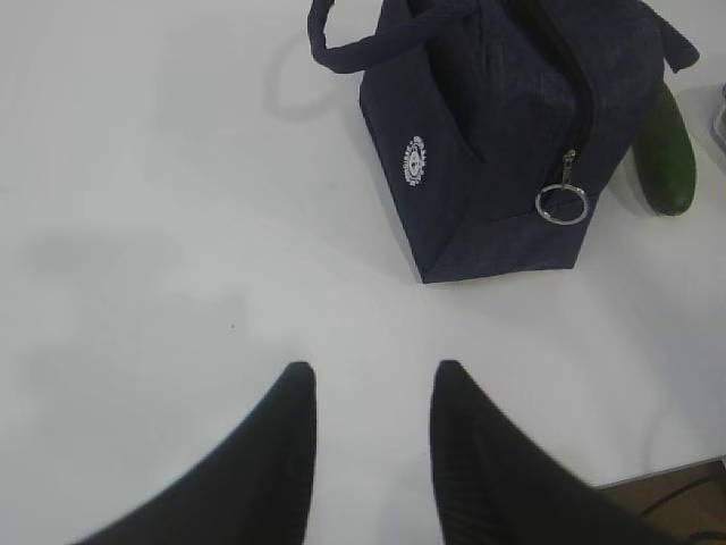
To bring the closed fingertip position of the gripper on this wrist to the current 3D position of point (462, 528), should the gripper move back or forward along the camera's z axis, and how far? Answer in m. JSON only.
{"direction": "back", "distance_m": 0.031}

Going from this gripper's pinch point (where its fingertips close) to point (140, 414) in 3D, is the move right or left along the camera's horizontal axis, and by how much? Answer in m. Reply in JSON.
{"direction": "left", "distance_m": 0.133}

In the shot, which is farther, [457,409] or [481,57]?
[481,57]

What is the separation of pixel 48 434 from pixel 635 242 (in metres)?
0.419

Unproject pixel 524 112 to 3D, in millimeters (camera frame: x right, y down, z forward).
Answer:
(81, -71, 282)

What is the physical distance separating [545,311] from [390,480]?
0.521ft

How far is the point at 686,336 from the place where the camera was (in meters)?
0.387

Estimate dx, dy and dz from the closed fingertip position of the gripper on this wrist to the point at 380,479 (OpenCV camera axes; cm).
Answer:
(0.8, 9.7, 19.9)

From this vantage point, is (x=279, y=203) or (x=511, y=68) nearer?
(x=511, y=68)

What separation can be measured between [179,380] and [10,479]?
99mm

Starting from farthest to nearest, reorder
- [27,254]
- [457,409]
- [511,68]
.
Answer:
1. [27,254]
2. [511,68]
3. [457,409]

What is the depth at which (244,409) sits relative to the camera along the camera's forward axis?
1.105ft

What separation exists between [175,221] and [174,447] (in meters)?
0.165

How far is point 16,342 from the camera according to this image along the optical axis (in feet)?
1.150

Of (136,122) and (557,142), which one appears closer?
(557,142)

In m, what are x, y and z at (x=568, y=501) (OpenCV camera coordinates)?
(0.026, 0.031, 0.070)

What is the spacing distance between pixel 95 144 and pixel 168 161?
61 millimetres

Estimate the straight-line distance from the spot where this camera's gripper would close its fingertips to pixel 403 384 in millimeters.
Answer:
239

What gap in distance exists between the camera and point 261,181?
440 millimetres

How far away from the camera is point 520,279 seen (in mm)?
404

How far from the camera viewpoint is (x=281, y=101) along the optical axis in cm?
49.4

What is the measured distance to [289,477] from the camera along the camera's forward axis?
0.285 ft

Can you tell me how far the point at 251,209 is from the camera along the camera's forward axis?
424mm

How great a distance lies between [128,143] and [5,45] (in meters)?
0.178

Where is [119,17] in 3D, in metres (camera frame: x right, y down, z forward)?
(-0.235, -0.229, 0.545)

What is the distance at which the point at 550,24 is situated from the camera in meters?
0.305

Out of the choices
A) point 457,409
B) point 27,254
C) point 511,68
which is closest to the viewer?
point 457,409
